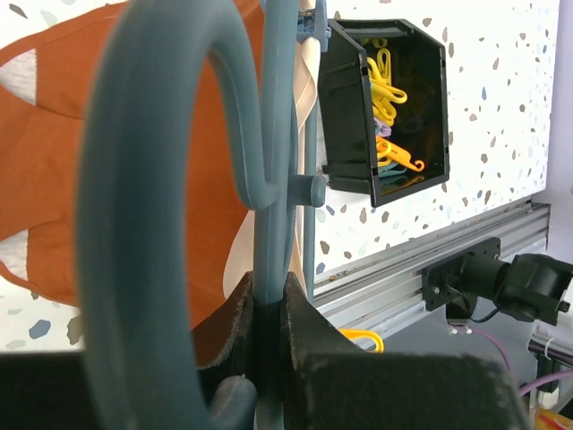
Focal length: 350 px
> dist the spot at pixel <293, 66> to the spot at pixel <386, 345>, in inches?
3.2 in
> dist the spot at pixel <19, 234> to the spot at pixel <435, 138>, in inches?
15.5 in
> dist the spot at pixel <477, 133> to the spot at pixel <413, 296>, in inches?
10.8 in
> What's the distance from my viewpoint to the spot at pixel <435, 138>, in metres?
0.384 m
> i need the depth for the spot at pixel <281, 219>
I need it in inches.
4.3 in
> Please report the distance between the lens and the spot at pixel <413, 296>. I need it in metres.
0.512 m
